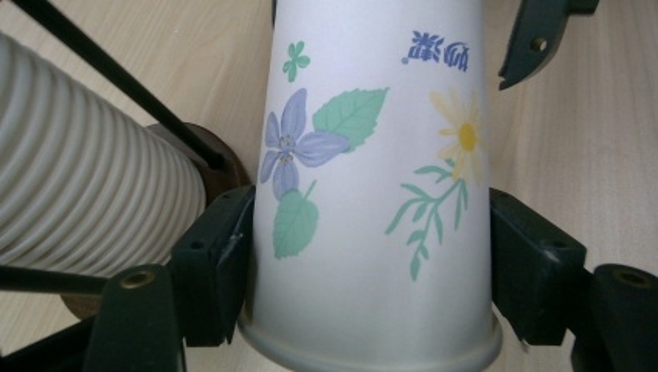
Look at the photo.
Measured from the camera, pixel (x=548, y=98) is 16.0 centimetres away.
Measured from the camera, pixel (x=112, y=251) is 12.1 centimetres away.
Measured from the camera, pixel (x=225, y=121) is 19.4 centimetres away.
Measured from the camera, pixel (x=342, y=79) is 6.0 centimetres away.
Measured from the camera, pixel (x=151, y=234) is 13.3 centimetres away.
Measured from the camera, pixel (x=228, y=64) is 21.2 centimetres away.
